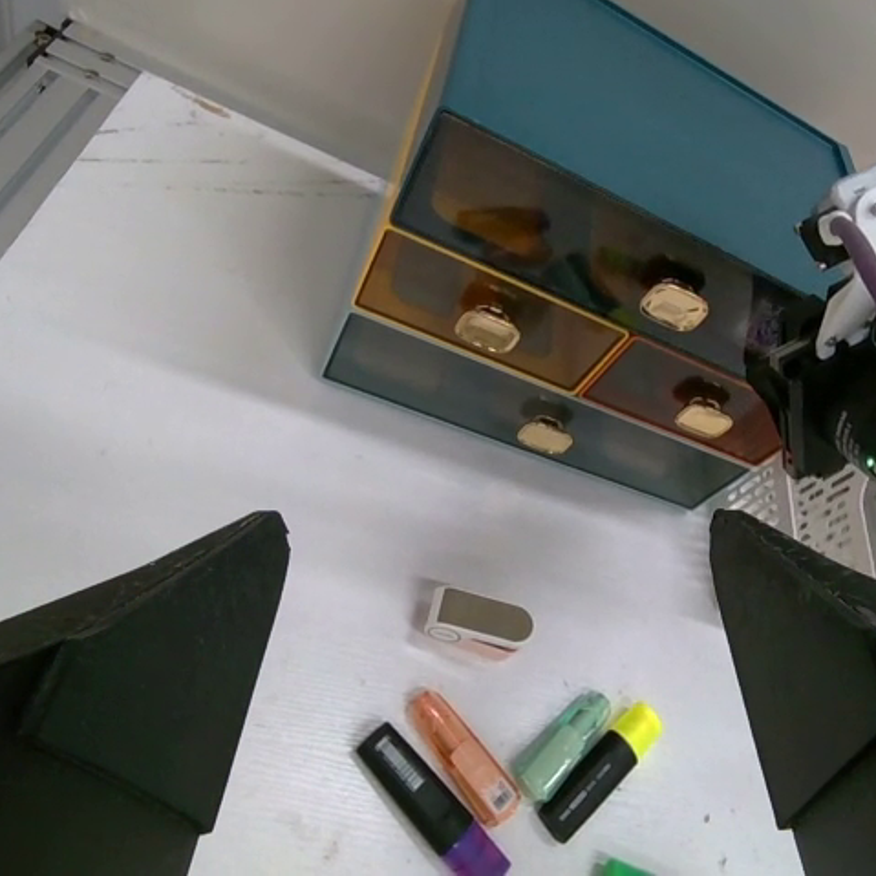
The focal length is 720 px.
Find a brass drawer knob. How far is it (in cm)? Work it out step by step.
Location: (542, 436)
Edges: (525, 425), (569, 447)
Size in pixels = sqrt((569 - 525)^2 + (447 - 425)^2) = 49 px
Real size: about 3.7 cm
Depth = focal length * real size / size in pixels = 720 * 3.7 / 49 = 54.4 cm
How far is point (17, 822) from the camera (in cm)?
7.3
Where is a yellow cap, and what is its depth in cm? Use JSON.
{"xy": [639, 725], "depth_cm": 47.0}
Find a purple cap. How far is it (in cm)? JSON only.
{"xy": [472, 849], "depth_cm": 38.2}
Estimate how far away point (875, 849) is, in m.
0.083
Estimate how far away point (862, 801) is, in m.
0.085
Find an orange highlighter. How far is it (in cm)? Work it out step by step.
Location: (489, 789)
Edges: (419, 693), (508, 818)
Size in pixels = sqrt((508 - 419)^2 + (818 - 693)^2) = 153 px
Real size: about 8.6 cm
Depth = focal length * real size / size in pixels = 720 * 8.6 / 153 = 40.5 cm
